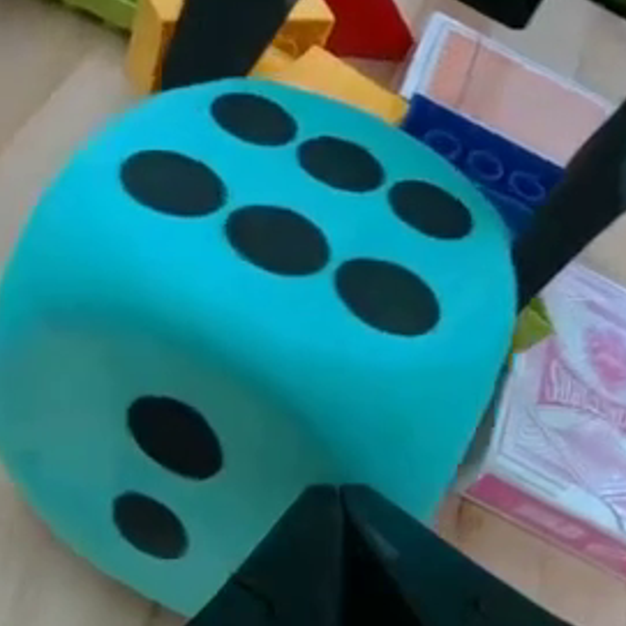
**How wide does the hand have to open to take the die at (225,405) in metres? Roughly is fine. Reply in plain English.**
Probably around 0.08 m.

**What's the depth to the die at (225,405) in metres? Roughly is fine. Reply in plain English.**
0.11 m from the camera.

